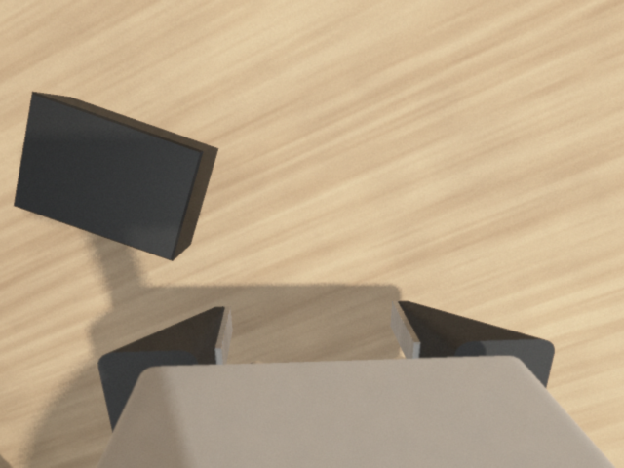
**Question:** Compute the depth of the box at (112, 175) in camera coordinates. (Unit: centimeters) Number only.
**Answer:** 14.0

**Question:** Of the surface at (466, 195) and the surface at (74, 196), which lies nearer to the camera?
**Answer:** surface at (74, 196)

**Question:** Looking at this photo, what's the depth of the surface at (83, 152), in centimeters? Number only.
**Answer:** 13.8

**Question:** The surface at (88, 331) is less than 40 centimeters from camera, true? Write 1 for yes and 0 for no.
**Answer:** 1

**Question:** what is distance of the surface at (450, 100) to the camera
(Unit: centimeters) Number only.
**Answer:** 15.7

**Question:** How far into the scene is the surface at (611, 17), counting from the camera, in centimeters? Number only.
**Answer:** 15.0

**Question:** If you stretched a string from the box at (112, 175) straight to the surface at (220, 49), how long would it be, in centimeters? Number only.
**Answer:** 6.2

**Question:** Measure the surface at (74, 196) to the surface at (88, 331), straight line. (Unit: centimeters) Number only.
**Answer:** 7.3

